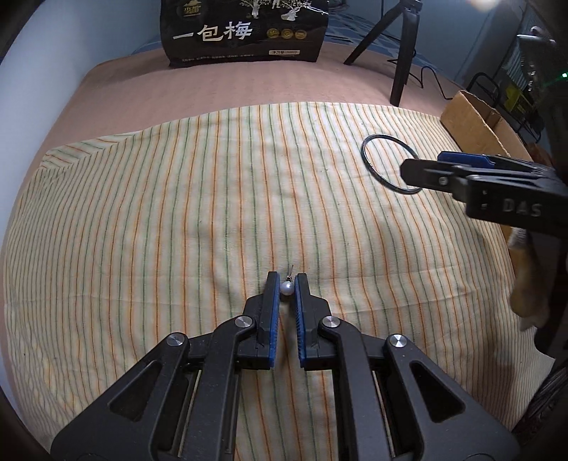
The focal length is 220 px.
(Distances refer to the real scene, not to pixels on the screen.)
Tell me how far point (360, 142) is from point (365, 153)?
1.4 centimetres

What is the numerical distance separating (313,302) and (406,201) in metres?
0.118

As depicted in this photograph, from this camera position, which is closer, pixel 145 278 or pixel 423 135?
pixel 145 278

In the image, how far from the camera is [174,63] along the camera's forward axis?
23.1cm

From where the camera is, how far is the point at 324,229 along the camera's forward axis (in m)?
0.139

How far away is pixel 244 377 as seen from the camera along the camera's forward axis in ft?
0.313

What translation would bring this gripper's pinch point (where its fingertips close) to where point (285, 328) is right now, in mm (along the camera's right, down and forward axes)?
(1, 22, -20)

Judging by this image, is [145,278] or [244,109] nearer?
[145,278]

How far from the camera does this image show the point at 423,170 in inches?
4.50

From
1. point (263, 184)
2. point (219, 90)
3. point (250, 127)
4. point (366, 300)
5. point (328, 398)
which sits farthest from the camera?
point (219, 90)

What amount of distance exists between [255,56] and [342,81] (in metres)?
0.130

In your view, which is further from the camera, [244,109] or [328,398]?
[244,109]

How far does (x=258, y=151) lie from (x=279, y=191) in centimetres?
3.9

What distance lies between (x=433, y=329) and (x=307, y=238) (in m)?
0.112

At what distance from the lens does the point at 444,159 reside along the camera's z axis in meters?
0.147

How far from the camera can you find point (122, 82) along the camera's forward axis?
0.212 metres

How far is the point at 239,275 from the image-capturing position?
120 millimetres

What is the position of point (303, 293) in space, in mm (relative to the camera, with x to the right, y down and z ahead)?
(9, 34, 103)

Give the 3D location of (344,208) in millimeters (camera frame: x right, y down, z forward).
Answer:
(41, -11, 148)

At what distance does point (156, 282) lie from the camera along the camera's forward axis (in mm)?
111

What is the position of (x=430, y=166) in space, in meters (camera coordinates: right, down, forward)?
(0.090, -0.035, 0.111)

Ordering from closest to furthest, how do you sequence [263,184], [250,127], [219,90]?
[263,184], [250,127], [219,90]

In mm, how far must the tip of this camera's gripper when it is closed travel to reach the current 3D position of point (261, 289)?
18

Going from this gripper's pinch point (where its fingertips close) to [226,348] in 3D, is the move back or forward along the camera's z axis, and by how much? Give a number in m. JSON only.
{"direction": "back", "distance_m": 0.066}

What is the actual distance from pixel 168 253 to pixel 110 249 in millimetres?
48

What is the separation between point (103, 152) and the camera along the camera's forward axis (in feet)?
0.482

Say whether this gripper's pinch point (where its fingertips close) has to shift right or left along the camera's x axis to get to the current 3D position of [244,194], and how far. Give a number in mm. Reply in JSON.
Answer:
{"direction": "left", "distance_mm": 27}
